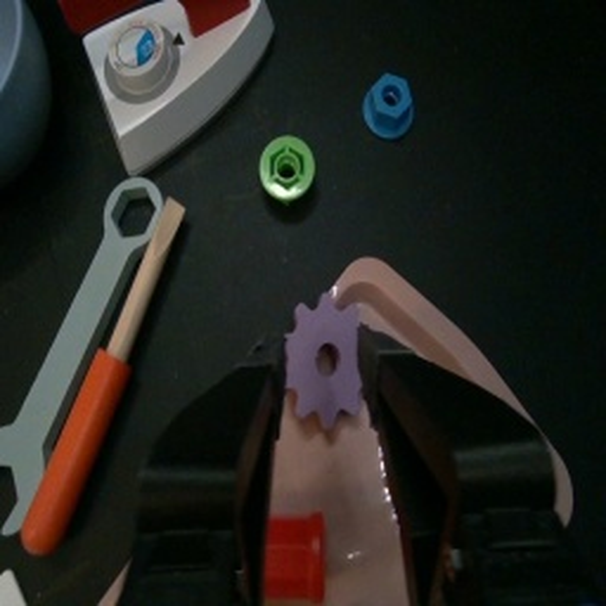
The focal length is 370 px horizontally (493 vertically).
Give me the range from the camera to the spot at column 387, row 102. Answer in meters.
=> 0.248
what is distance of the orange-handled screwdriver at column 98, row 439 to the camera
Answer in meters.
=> 0.187
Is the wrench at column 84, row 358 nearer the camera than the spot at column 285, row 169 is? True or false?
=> true
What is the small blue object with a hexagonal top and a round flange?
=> A toy nut
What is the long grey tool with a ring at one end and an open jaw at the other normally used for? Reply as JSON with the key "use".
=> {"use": "turning nuts and bolts"}
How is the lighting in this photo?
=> Dim
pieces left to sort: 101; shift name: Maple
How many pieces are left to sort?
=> 101 pieces
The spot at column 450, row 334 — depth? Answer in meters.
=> 0.205
